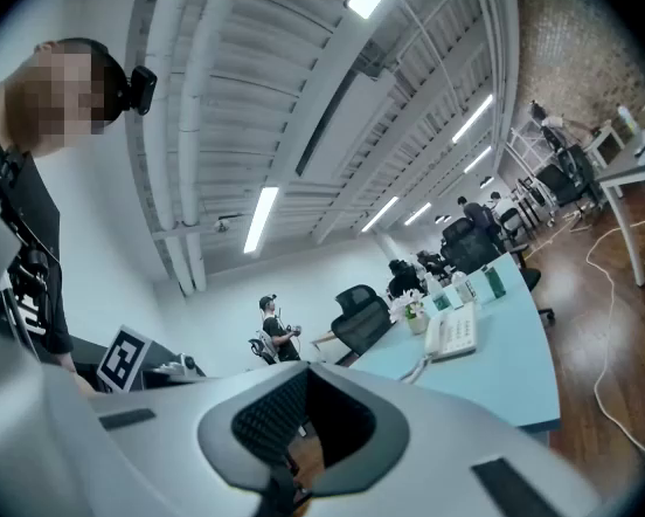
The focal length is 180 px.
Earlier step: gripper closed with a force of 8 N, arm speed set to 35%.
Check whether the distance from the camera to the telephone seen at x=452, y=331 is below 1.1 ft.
No.
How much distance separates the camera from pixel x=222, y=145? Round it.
Around 5 ft.
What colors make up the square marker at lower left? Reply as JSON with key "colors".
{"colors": ["black", "white"]}
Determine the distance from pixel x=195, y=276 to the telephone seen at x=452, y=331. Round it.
Around 10 ft.
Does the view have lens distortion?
Yes, strong wide-angle distortion
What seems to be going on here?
People operating or testing equipment in an office
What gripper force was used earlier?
8 N
